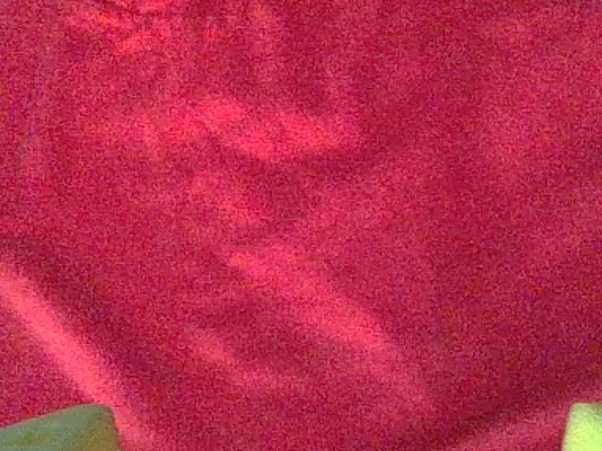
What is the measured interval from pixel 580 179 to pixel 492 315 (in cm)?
5.2

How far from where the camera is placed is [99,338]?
0.242m

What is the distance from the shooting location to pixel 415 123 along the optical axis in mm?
211

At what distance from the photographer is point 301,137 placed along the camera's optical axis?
22.3 cm

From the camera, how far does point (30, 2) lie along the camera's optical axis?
26.7 centimetres

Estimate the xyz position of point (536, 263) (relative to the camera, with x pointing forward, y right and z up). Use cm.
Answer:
(19.5, 7.6, -1.2)

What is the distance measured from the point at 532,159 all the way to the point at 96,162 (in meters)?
0.166

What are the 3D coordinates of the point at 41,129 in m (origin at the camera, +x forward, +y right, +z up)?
(0.259, -0.108, 0.040)

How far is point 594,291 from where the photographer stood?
18.9 cm

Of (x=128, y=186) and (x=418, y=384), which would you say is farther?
(x=128, y=186)

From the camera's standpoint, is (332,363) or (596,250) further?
(332,363)

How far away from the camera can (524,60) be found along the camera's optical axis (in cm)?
20.1

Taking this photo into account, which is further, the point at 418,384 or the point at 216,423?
the point at 216,423

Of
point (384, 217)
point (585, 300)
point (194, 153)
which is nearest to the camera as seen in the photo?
point (585, 300)

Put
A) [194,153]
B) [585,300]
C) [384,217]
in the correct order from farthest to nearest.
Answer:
[194,153] > [384,217] > [585,300]

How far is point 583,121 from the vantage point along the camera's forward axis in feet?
0.637

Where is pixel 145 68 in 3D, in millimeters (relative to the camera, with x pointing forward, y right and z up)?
(245, -62, 62)

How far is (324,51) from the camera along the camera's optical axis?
0.223 metres

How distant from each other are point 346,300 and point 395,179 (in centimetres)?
4.5

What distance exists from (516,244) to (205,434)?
0.129 metres

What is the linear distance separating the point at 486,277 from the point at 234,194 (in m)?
0.095

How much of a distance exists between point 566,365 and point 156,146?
16.6 centimetres

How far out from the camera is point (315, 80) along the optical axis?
0.223 meters
